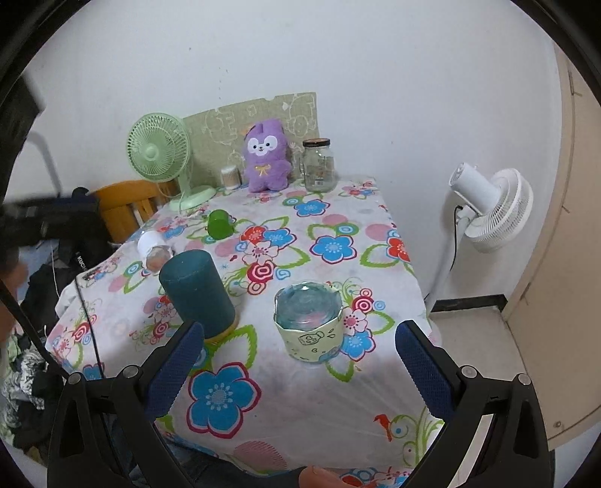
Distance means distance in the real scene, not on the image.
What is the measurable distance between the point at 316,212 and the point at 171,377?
1.557ft

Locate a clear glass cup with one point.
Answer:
(310, 323)

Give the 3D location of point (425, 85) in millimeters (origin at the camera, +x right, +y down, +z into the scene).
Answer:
(387, -526, 485)

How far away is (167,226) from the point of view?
56.9 cm

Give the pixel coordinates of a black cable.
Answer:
[88, 319]

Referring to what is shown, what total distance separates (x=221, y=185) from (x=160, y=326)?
0.61m

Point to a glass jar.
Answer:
[319, 164]

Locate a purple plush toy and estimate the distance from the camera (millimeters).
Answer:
(265, 159), 612 millimeters

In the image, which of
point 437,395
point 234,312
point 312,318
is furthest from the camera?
point 234,312

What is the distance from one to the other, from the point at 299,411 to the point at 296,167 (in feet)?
2.25

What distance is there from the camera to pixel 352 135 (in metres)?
0.63

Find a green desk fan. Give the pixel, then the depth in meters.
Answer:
(158,149), 0.497 meters

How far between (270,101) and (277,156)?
0.19 metres

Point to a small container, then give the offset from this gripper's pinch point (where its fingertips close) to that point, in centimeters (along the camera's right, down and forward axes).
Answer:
[230, 176], offset (-22.7, -30.1, 57.7)

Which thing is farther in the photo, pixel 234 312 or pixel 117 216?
pixel 117 216

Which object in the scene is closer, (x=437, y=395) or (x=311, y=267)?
(x=437, y=395)

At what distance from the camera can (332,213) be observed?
50.1 cm

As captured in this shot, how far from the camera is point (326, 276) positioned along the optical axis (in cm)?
33.9

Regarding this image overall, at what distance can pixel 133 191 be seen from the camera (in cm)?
77.3

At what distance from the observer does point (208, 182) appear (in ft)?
2.54

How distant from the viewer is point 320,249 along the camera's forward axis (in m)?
0.40

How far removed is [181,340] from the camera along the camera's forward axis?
8.5cm

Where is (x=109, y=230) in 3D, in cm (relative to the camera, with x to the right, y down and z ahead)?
(-99.6, -13.6, 91.0)
